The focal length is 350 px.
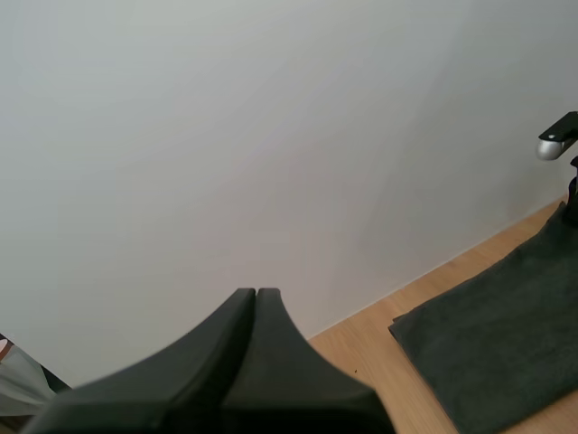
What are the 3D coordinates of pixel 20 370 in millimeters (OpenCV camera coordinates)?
(-1499, 846, 1902)

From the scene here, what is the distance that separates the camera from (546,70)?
528 millimetres

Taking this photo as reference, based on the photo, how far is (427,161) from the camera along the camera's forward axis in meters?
0.552

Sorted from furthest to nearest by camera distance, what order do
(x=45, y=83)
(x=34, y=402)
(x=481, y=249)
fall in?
(x=34, y=402)
(x=481, y=249)
(x=45, y=83)

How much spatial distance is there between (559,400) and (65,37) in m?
0.683

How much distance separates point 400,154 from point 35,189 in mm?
521

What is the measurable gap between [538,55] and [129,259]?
685 mm

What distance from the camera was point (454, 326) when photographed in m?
0.496

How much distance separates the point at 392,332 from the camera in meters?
0.547

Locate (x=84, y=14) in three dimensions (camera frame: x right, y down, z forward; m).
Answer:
(-0.243, -0.232, 0.402)

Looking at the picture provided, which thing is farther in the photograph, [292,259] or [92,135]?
[292,259]

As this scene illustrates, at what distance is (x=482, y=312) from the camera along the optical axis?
491 millimetres

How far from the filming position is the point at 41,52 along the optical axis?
1.342 ft

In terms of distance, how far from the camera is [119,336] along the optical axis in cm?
57.7

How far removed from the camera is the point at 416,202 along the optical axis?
22.66 inches

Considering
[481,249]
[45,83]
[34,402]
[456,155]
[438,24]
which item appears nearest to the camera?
[45,83]

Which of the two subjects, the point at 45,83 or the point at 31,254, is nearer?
the point at 45,83

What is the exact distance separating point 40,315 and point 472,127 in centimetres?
73.4

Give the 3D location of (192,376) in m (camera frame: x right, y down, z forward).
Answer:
(-0.018, 0.029, 0.062)

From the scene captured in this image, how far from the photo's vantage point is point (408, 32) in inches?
18.66

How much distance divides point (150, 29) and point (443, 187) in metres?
0.480

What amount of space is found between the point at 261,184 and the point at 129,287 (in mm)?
263

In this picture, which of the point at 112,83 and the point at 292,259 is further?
the point at 292,259
